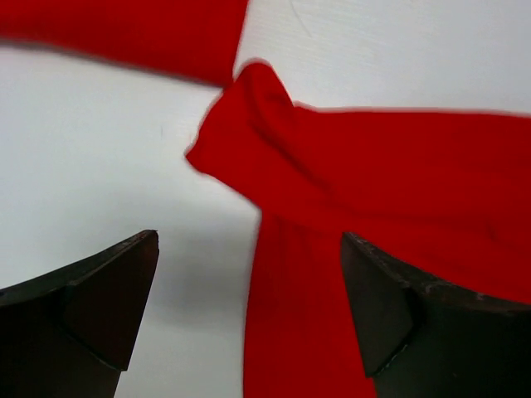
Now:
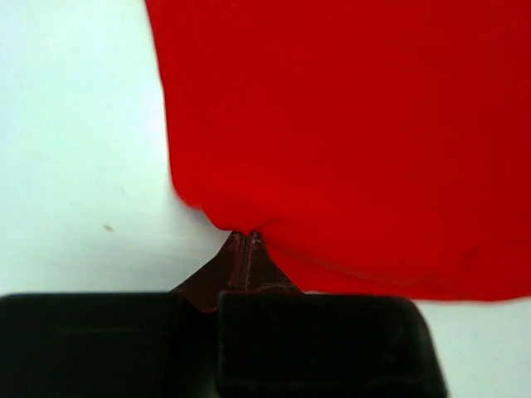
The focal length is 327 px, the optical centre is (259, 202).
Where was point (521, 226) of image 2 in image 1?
out of view
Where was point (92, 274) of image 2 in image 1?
out of view
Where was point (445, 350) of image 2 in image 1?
out of view
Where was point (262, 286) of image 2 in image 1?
on the gripper
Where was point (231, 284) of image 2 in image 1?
on the gripper
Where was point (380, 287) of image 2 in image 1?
out of view
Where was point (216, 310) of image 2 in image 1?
on the gripper
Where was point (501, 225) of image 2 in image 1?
out of view
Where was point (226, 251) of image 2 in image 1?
on the gripper
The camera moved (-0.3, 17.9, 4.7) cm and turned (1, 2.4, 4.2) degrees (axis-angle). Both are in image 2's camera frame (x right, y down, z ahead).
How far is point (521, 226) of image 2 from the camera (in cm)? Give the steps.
Match in image 1: out of view, so can't triangulate
Depth: about 25.2 cm
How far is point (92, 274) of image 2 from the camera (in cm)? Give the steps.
Match in image 1: out of view, so can't triangulate
Depth: about 23.7 cm
